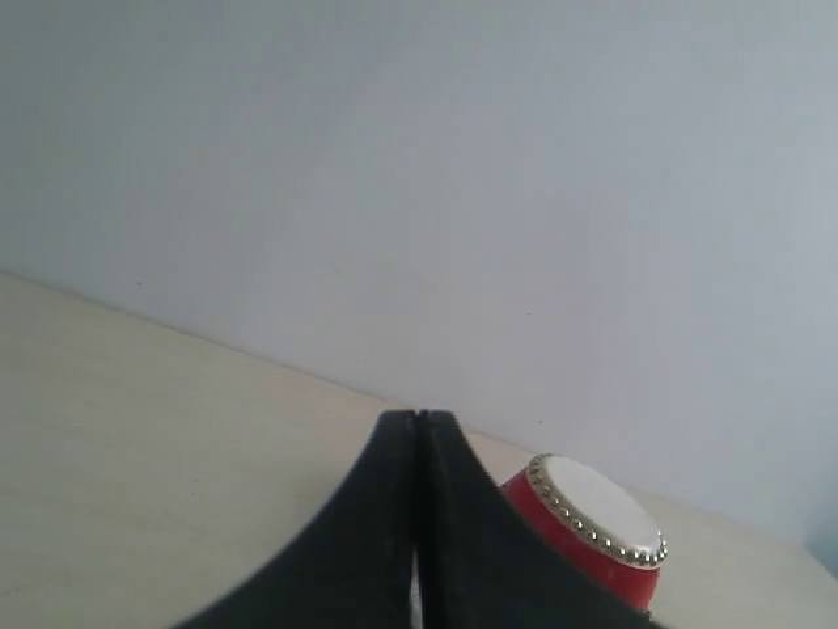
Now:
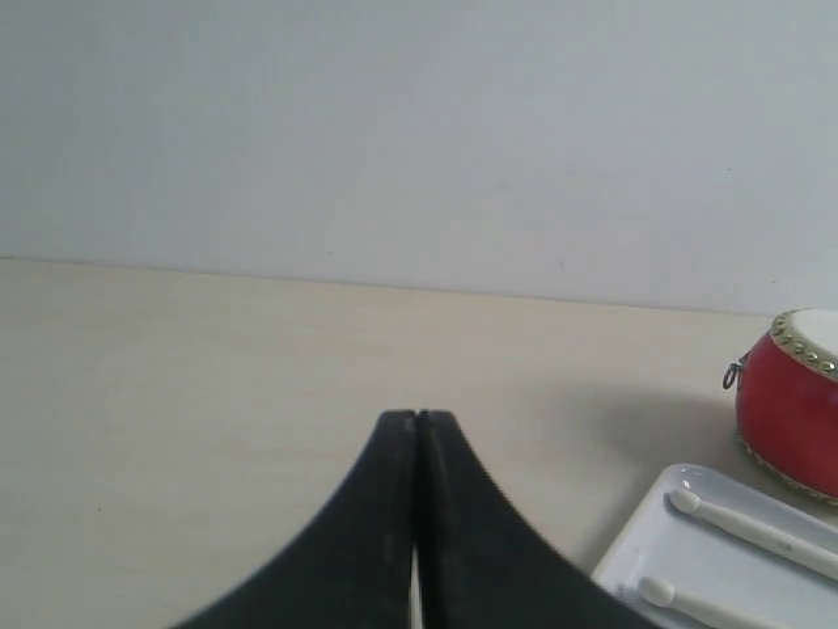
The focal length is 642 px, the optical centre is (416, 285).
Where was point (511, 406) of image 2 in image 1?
[282, 495]
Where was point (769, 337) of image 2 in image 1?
[524, 474]
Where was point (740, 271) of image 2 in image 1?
[516, 408]
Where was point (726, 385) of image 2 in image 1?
hidden
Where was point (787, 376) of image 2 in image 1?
[531, 514]
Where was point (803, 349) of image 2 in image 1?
[549, 492]
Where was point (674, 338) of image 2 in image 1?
hidden
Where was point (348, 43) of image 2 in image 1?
[222, 99]
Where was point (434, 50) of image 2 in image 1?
[303, 133]
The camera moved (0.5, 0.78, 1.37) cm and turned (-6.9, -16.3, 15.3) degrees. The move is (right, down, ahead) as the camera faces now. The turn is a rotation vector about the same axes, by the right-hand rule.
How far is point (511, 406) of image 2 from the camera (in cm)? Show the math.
Match in image 1: (282, 495)
Lens distortion: small
With the camera's turn undone = (282, 495) rotated by (6.9, 16.3, -15.3) degrees = (514, 414)
Parallax in y = 414 - 406 = 8 px, too small to triangulate
Depth ≈ 51.6 cm
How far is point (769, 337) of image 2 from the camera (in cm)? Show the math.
Match in image 1: (524, 474)
Lens distortion: small
With the camera's turn undone = (524, 474) rotated by (6.9, 16.3, -15.3) degrees = (761, 345)
Parallax in x = 761 - 769 = -8 px, too small to triangulate
Depth ≈ 48.1 cm
